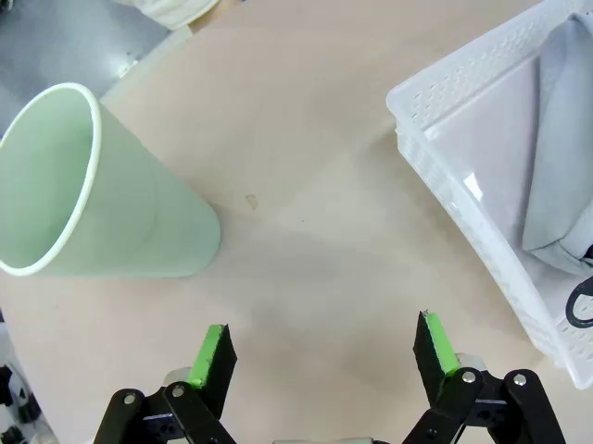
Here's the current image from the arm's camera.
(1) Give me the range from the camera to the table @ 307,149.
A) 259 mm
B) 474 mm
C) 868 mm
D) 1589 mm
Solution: A)
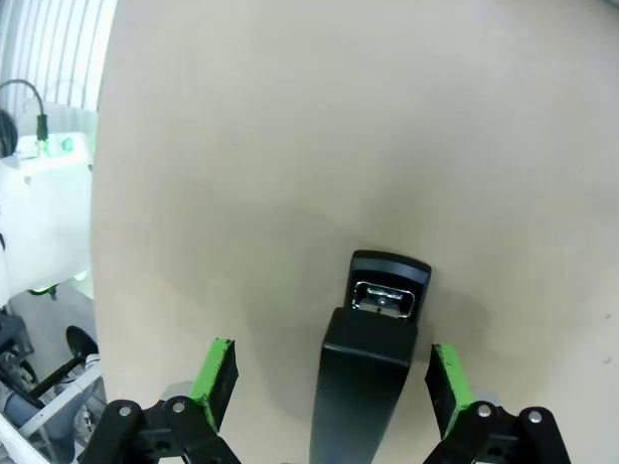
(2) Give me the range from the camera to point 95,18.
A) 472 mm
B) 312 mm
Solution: B)
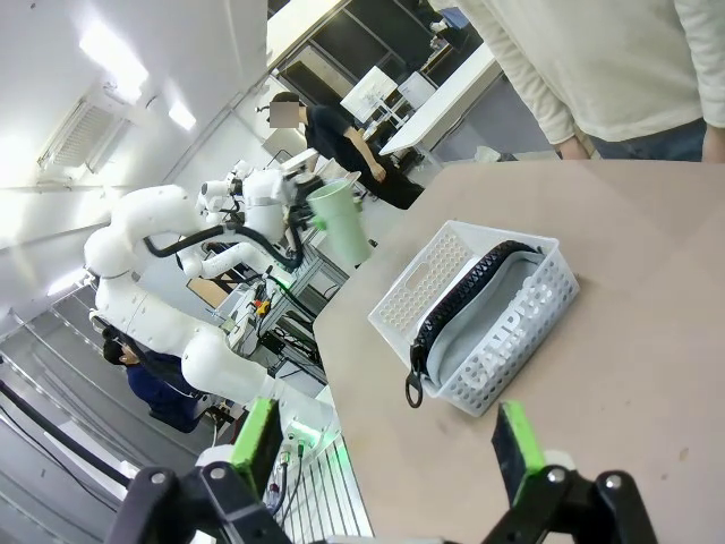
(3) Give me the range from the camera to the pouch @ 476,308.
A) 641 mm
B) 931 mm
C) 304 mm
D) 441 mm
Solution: D)
